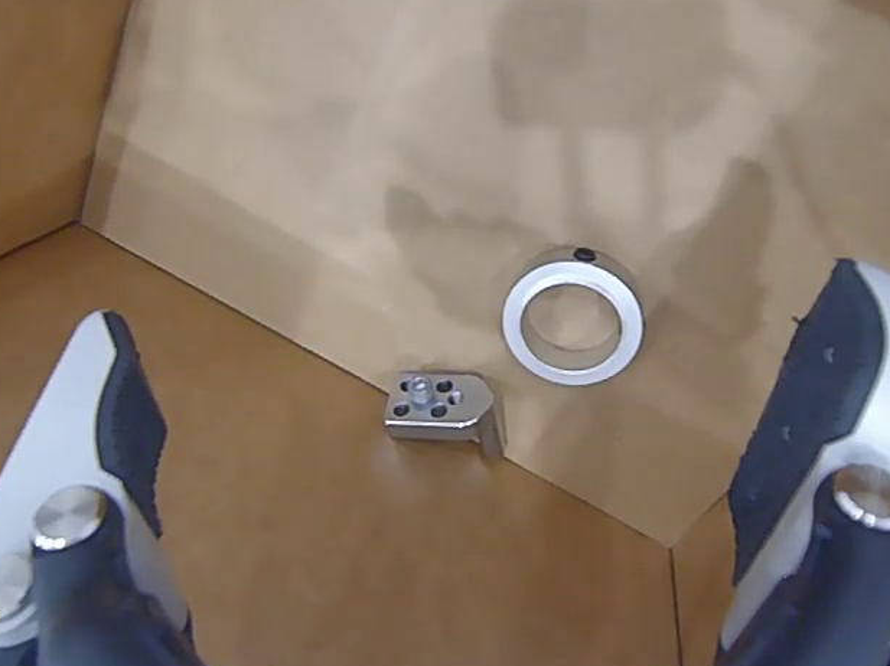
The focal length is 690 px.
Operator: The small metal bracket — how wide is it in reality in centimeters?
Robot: Around 2.7 cm.
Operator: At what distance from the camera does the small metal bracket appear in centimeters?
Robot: Around 26.8 cm.
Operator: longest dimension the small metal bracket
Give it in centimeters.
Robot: Around 4.4 cm.
